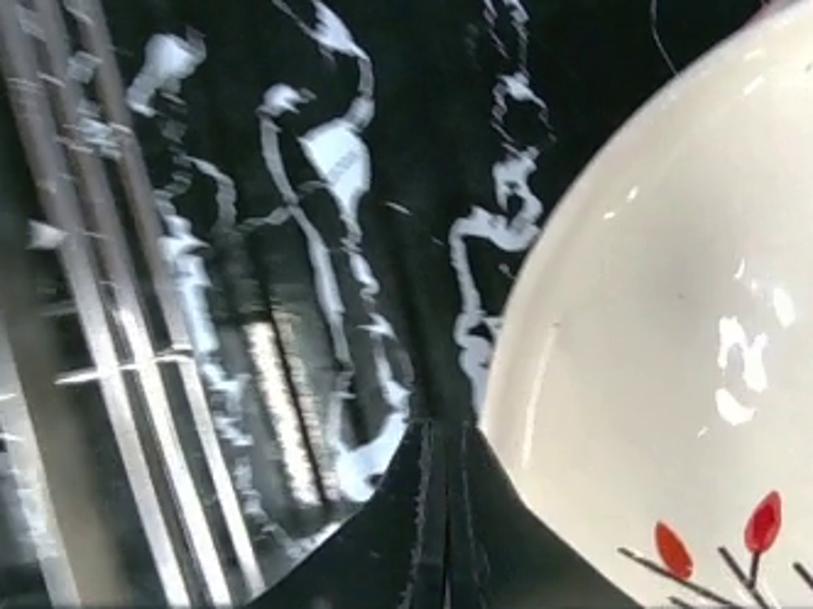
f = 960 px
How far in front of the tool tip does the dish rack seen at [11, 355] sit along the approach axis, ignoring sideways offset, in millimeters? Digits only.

74

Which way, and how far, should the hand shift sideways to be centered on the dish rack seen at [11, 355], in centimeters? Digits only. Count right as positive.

-12

